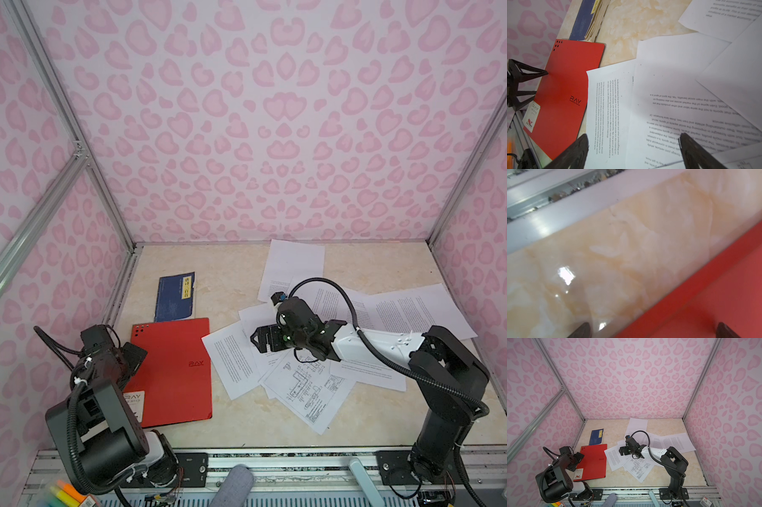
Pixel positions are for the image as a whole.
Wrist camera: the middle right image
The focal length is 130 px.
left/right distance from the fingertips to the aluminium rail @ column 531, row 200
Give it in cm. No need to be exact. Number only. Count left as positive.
8

